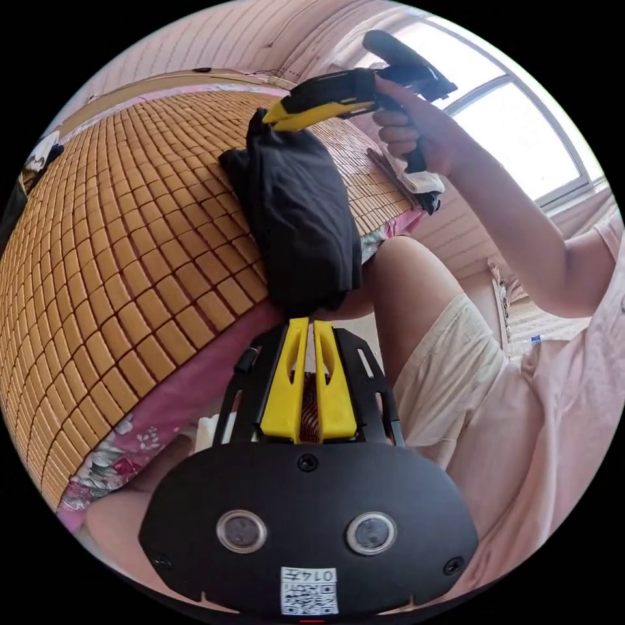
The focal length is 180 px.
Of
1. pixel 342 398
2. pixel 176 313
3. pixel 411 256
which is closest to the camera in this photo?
pixel 342 398

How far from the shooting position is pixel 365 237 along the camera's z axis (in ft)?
1.177

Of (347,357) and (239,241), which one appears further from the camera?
(239,241)

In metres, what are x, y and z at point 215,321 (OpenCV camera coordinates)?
(-0.102, 0.002, 0.171)

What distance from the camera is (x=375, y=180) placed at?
49.5 centimetres

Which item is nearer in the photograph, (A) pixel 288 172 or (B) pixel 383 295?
(A) pixel 288 172

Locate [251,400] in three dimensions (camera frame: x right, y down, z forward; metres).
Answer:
(-0.026, 0.033, 0.068)

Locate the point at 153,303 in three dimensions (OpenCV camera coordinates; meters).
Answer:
(-0.164, -0.016, 0.142)

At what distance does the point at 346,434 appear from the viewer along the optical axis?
6.0 centimetres

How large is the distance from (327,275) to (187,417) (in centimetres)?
22.2

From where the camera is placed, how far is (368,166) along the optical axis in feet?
1.700

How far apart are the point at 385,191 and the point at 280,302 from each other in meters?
0.573

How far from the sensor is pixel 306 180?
20.7 cm

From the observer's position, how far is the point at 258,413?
0.064m

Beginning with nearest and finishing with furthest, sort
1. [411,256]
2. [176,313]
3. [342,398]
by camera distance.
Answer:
[342,398] → [176,313] → [411,256]

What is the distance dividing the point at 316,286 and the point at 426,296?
207mm

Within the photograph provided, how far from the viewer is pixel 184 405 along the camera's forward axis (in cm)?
15.2

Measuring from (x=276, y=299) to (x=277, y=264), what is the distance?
3.9 centimetres

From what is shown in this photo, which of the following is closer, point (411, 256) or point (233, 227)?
point (233, 227)

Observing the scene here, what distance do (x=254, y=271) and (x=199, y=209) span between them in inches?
4.82

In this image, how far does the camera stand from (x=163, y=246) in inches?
6.21

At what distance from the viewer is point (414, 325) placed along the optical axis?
0.274m

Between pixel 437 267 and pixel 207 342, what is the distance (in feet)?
1.299
